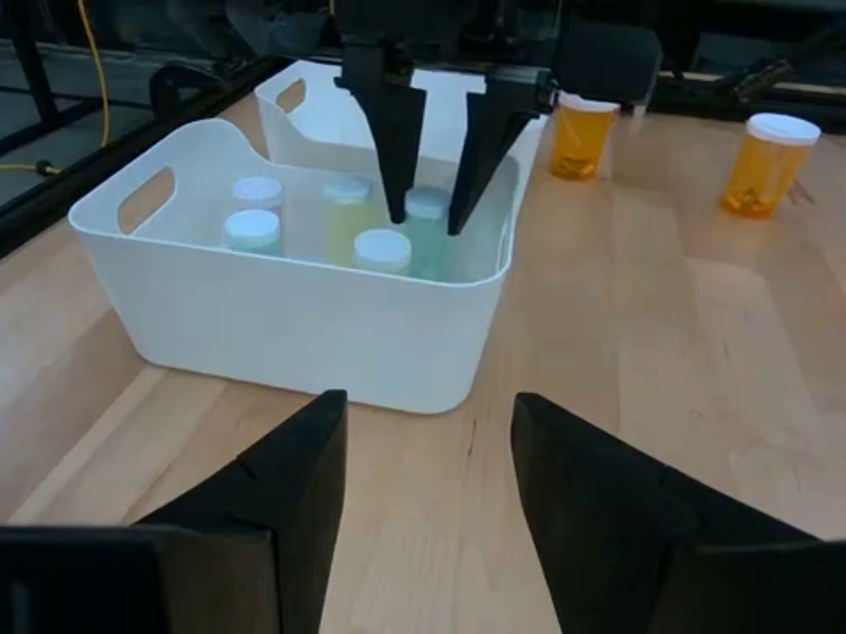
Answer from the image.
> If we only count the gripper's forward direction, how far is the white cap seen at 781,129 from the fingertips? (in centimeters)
32.4 centimeters
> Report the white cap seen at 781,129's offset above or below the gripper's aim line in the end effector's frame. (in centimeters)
4.7 centimeters up
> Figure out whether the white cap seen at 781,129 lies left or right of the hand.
right
